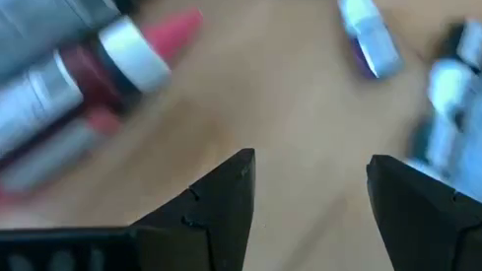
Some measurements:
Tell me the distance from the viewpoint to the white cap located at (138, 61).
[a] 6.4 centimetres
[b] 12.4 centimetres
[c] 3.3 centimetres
[b] 12.4 centimetres
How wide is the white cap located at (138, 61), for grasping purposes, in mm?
15 millimetres.
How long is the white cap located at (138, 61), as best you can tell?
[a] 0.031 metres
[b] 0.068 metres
[a] 0.031 metres
